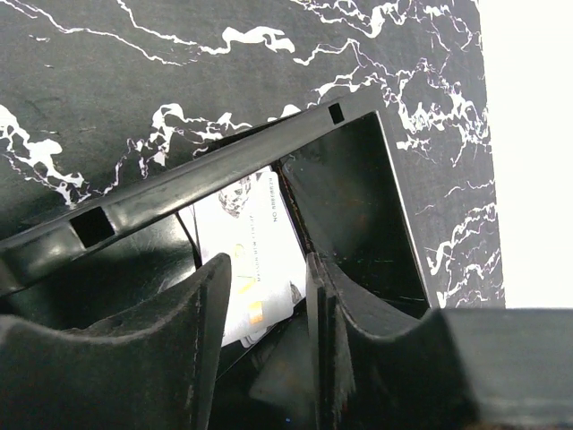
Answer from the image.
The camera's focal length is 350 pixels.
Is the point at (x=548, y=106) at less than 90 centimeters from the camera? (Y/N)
Y
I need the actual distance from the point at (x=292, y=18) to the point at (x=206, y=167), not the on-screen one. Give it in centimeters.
17.3
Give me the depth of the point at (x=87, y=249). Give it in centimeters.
7.4
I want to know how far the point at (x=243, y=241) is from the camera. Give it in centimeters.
18.7
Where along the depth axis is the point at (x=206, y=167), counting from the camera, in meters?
0.094
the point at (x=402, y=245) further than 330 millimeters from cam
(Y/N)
N
